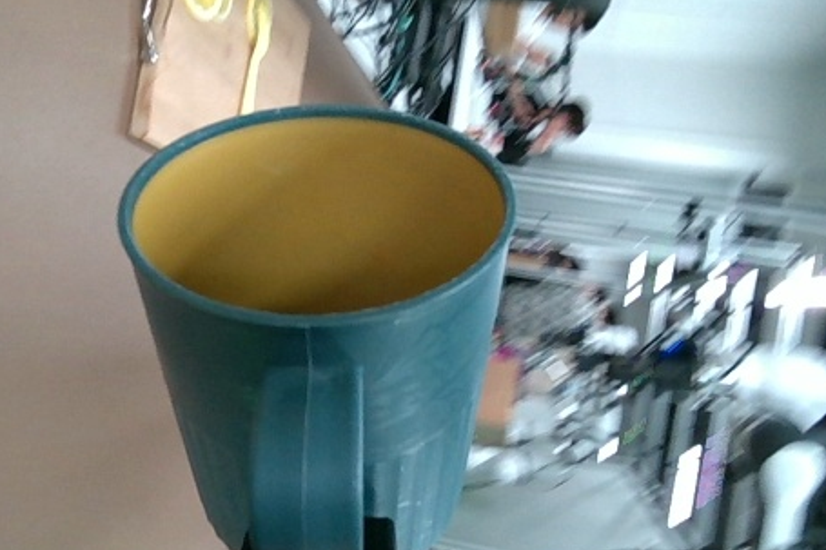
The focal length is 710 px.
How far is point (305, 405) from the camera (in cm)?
11.9
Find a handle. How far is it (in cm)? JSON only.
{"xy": [309, 445], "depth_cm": 11.4}
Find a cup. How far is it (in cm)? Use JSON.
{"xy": [316, 251], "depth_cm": 18.9}
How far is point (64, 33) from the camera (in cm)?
48.8
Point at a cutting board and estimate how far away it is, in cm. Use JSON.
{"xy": [187, 91], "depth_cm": 63.8}
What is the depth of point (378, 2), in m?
1.179
